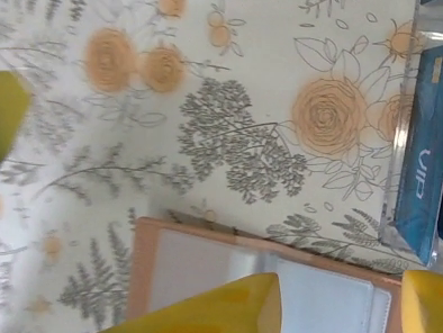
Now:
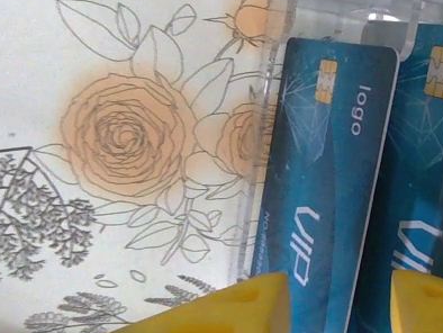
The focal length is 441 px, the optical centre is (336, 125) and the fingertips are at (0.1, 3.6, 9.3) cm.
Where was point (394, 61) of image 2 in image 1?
out of view
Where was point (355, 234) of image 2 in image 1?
out of view
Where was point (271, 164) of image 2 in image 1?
[409, 132]
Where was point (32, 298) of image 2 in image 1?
[271, 214]
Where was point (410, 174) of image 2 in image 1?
out of view
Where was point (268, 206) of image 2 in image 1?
[406, 160]
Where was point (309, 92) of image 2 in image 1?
[429, 79]
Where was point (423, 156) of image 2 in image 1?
out of view
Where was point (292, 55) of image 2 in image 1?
[423, 61]
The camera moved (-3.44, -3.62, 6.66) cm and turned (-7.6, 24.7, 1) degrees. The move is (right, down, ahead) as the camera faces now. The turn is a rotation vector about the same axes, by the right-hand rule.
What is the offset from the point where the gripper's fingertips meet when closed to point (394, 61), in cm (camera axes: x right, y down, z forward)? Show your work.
Match in image 1: out of view, so can't triangulate
Depth by eye: about 9.0 cm
Right of the camera = (x - centre x) * depth / focal length = (394 - 336) * 9.0 / 441 = 1.2 cm
Down from the camera = (y - centre y) * depth / focal length = (61 - 125) * 9.0 / 441 = -1.3 cm
Offset = (right, down, depth) - fingertips = (1.2, -1.3, 9.0) - (0.1, 3.6, 9.3) = (1.1, -4.9, -0.3) cm
Would the fingertips close on that exact spot? no
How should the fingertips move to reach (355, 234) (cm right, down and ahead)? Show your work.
Match in image 1: out of view, so can't triangulate
Depth by eye: about 9.8 cm
Right of the camera = (x - centre x) * depth / focal length = (355 - 336) * 9.8 / 441 = 0.4 cm
Down from the camera = (y - centre y) * depth / focal length = (234 - 125) * 9.8 / 441 = 2.4 cm
Offset = (right, down, depth) - fingertips = (0.4, 2.4, 9.8) - (0.1, 3.6, 9.3) = (0.3, -1.2, 0.5) cm
Would the fingertips close on that exact spot? maybe
